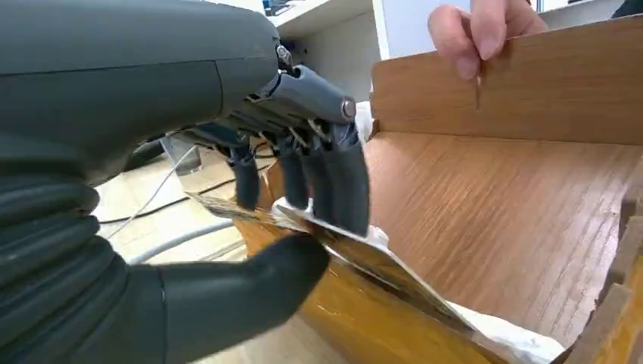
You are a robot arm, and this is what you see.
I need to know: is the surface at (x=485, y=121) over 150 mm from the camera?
yes
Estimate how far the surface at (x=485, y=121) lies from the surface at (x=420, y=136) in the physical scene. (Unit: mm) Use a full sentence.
The surface at (x=420, y=136) and the surface at (x=485, y=121) are 65 mm apart.
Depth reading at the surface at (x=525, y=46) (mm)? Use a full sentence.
In camera coordinates, the surface at (x=525, y=46) has a depth of 213 mm.
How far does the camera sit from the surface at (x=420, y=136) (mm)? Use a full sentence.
Relative to the camera, the surface at (x=420, y=136) sits at a depth of 314 mm.
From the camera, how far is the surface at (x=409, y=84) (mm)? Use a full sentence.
The range from the camera to the surface at (x=409, y=84) is 296 mm.
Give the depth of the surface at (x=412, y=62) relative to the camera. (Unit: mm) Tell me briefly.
The camera depth at the surface at (x=412, y=62) is 282 mm.
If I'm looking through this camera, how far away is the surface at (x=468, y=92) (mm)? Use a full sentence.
From where the picture was taken, the surface at (x=468, y=92) is about 259 mm away.
